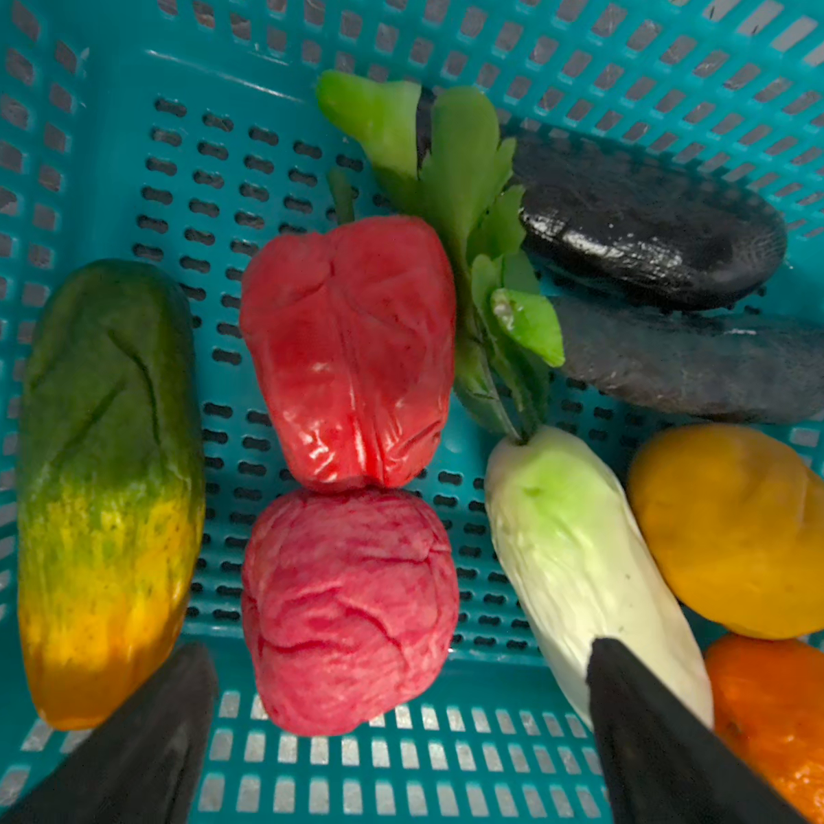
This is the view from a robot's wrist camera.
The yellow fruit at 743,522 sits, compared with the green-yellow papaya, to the right in the photo.
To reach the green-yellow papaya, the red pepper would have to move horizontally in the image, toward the left.
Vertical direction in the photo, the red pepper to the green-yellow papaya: down.
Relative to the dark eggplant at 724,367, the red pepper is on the left in the image.
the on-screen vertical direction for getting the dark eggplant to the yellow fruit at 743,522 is down
